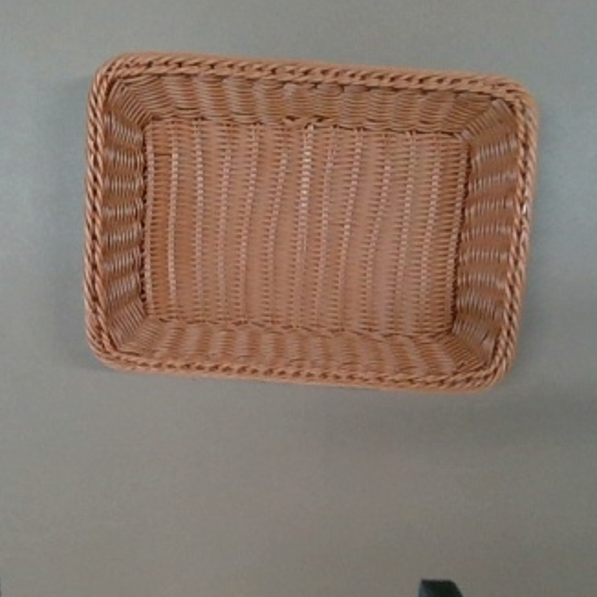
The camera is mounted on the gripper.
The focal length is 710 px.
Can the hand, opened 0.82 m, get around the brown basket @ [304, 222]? Yes.
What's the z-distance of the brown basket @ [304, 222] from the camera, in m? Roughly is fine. ~0.61 m.
